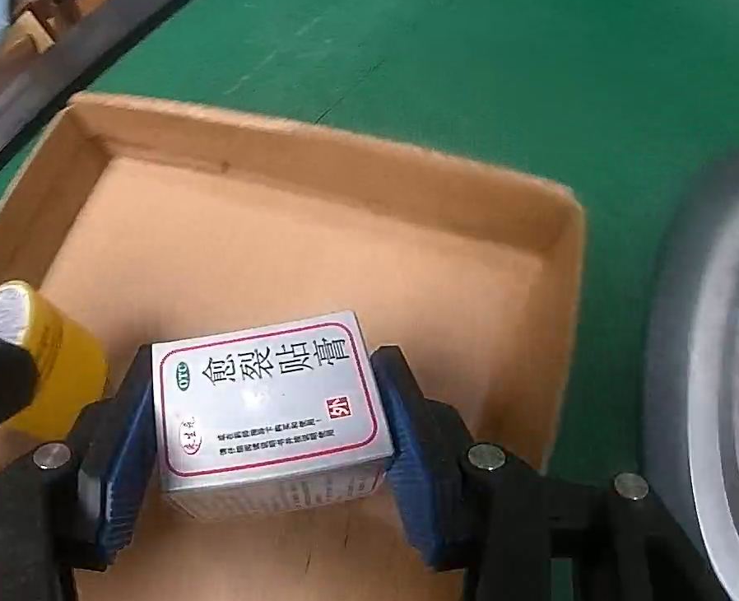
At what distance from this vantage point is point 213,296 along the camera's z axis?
168mm

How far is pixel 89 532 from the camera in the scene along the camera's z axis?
2.39 inches

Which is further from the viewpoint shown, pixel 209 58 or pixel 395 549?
pixel 209 58

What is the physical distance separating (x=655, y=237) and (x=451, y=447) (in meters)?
0.13

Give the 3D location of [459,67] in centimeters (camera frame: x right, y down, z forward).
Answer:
(4.2, -9.7, 20.0)

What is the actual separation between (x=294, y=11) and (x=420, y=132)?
0.339 ft

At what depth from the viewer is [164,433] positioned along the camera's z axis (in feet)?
0.29

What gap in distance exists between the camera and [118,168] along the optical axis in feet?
0.63

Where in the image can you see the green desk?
[540,22]

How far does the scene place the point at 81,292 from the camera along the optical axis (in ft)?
0.57

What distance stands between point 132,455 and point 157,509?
0.09 metres

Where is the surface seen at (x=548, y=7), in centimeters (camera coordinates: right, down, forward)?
(9.6, -13.7, 20.9)

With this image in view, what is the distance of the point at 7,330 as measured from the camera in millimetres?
107

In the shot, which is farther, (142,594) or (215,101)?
(215,101)

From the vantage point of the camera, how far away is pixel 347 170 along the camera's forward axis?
160 millimetres

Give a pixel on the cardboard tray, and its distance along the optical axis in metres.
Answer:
(563, 259), 0.139 metres

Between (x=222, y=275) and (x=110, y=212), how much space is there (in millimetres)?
62

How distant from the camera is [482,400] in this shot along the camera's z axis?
151mm

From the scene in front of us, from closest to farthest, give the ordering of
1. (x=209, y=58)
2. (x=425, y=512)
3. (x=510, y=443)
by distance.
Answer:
1. (x=425, y=512)
2. (x=510, y=443)
3. (x=209, y=58)
